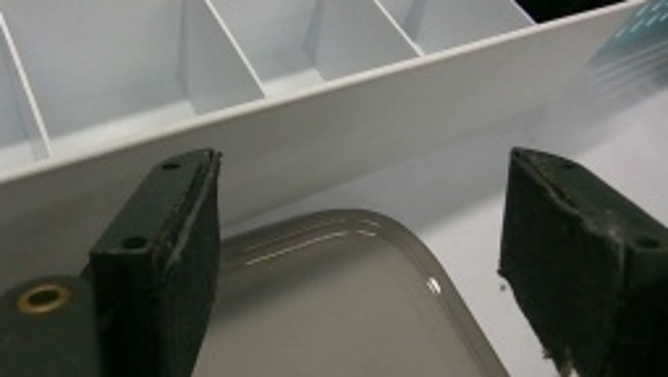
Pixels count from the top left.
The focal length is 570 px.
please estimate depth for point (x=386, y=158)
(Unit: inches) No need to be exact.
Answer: 9 in
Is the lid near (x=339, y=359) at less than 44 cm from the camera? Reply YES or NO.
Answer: YES
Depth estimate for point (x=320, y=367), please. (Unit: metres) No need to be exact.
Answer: 0.18 m
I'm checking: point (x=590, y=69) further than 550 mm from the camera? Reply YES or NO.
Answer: NO
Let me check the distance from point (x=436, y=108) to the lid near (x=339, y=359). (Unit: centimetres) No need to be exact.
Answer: 9 cm
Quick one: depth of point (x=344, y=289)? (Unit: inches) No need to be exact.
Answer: 8 in
